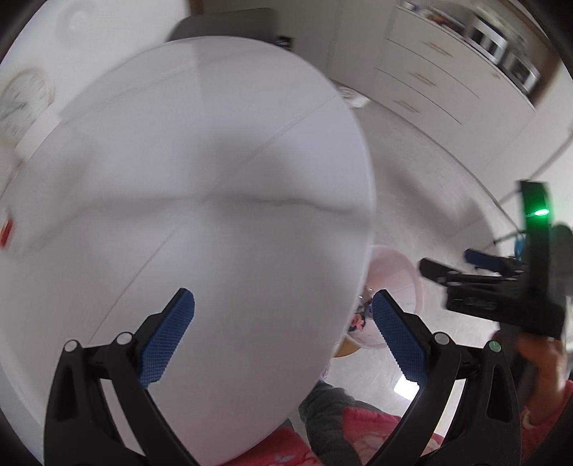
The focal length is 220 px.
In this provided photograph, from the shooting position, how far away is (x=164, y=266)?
0.219 m

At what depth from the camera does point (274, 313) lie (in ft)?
0.691

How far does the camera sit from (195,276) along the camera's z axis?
218 millimetres

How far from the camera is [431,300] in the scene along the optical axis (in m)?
0.929

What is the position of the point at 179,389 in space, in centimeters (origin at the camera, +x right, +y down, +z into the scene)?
(-10.8, 16.5, 17.0)

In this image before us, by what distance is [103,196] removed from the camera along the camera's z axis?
24.7cm

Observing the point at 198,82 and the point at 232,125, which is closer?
the point at 232,125

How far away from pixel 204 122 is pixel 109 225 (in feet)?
0.700

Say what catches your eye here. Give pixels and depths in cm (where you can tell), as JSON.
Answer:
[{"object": "clock", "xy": [22, 100]}, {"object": "white round table", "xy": [179, 179], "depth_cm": 26.2}]

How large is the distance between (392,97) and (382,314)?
1.854 metres

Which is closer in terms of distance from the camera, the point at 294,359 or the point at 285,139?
the point at 294,359

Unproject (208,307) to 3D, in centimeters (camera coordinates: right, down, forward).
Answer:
(-7.6, 7.6, 20.8)

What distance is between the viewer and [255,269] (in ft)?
0.741

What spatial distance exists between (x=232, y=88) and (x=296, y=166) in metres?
0.227

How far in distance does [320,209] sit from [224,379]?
0.216 m

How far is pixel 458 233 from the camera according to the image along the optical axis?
1100mm

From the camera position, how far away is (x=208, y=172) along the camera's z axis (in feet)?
0.878

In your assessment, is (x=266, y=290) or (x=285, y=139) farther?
(x=285, y=139)
